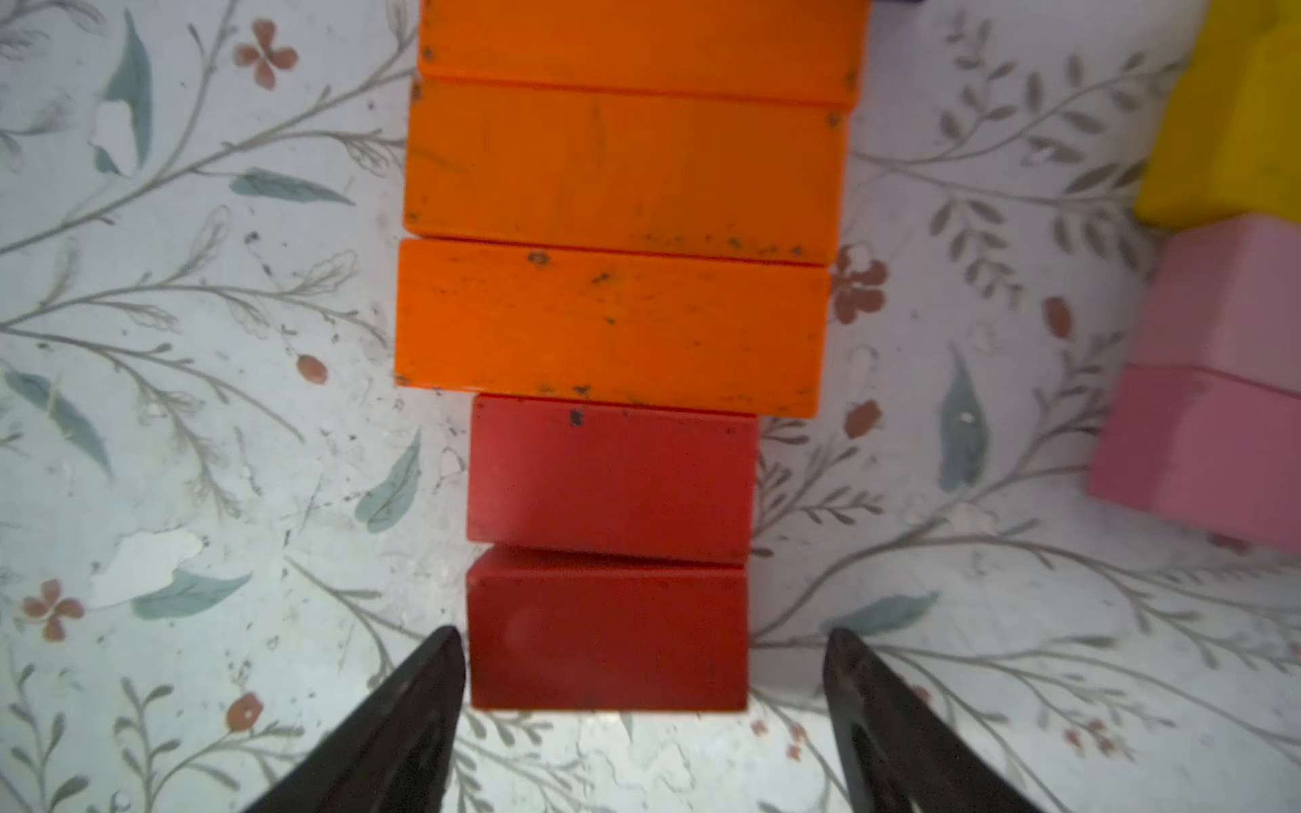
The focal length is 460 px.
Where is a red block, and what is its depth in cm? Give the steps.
Position in the image: (589, 478)
Opposite edges: (469, 468), (752, 490)
Size in the image = √((752 − 469)² + (490 − 468)²) = 284 px
Real size ≈ 6.0 cm
Depth = focal length × real size ÷ size in the image = 460 × 6.0 ÷ 284 = 9.7 cm
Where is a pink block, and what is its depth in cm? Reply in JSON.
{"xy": [1176, 433], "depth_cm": 9.2}
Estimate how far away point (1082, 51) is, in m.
0.10
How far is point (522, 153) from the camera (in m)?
0.09
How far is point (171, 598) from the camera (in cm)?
11.5
